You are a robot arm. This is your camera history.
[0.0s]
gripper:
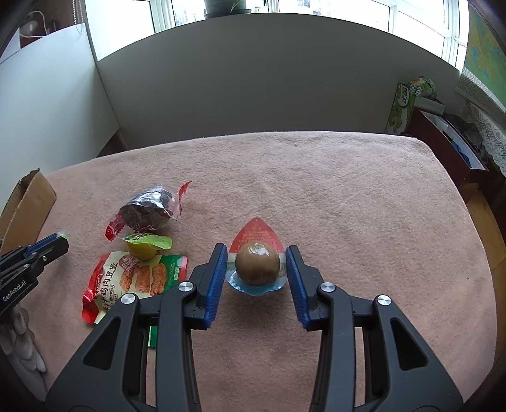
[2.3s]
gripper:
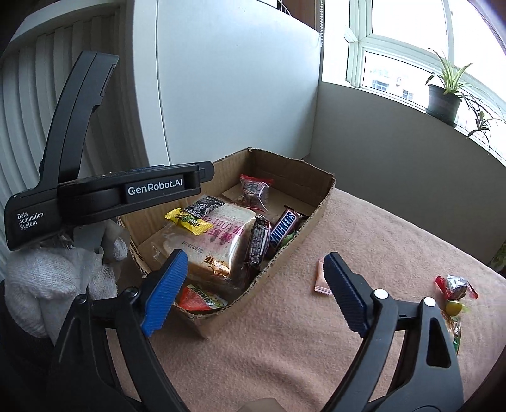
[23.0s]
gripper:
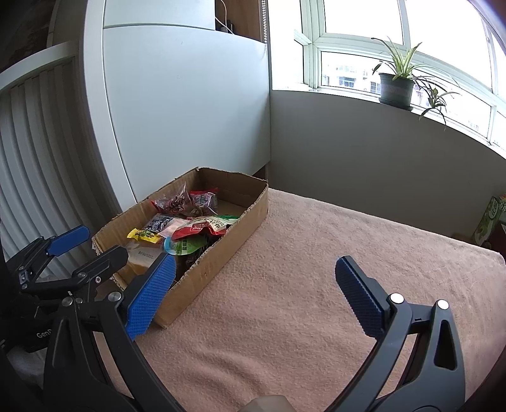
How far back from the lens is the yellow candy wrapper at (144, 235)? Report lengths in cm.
around 22.0 centimeters
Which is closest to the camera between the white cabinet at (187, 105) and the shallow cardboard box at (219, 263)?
the shallow cardboard box
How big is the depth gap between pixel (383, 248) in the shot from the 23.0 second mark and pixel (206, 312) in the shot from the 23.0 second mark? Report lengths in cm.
around 6.2 centimeters
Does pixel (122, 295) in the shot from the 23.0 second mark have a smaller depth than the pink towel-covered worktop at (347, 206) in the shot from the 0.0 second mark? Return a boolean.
true
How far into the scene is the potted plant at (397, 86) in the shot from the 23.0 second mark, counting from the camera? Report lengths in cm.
around 44.2 centimeters
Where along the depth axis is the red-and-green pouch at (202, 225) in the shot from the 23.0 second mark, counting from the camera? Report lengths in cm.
around 22.9 centimeters
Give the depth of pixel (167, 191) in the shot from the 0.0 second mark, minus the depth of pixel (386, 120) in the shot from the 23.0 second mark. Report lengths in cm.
-38.0 centimeters
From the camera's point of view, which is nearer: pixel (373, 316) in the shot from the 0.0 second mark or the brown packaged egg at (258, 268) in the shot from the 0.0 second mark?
pixel (373, 316) in the shot from the 0.0 second mark
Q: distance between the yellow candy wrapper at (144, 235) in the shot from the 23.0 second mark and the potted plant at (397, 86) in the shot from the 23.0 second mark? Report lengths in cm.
around 79.7 centimeters
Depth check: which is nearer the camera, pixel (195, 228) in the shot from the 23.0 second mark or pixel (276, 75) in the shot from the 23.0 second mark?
pixel (195, 228) in the shot from the 23.0 second mark
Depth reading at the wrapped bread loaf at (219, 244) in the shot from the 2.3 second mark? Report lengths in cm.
around 18.3 centimeters
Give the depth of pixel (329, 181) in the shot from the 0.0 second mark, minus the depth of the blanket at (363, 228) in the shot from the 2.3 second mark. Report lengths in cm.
-8.8 centimeters
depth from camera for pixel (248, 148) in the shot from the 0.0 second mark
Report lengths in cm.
around 21.7 centimeters
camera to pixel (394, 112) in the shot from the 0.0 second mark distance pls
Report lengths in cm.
around 54.6 centimeters
